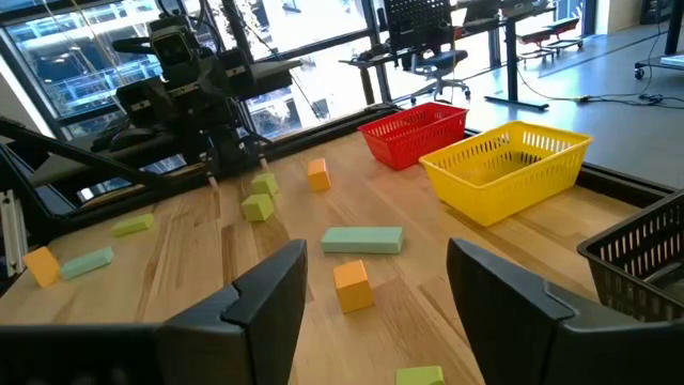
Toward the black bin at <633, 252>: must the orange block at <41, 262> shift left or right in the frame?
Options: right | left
right

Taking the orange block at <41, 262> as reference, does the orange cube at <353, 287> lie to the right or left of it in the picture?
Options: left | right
right

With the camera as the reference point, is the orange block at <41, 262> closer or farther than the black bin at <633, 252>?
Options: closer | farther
farther

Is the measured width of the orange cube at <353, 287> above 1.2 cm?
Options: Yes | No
Yes

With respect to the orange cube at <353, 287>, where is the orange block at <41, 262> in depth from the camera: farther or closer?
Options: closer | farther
farther

